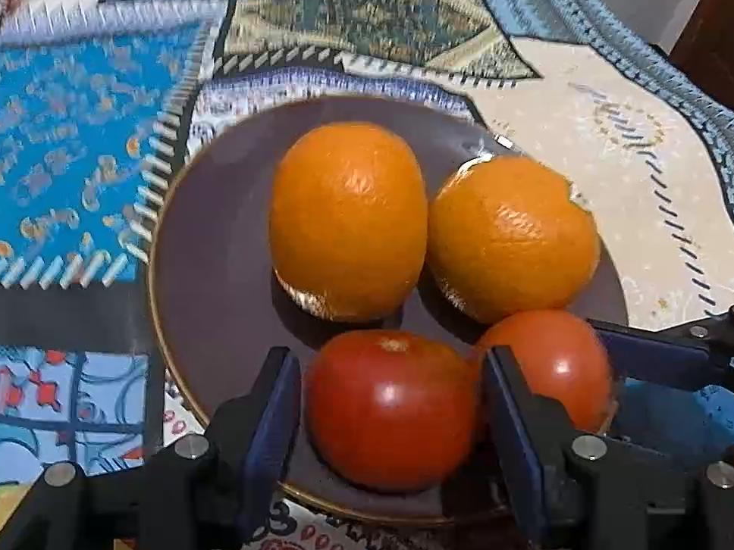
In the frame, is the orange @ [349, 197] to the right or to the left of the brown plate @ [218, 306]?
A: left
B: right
B
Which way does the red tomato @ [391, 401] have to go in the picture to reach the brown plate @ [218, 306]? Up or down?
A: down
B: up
B
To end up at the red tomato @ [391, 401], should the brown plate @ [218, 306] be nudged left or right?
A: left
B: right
B
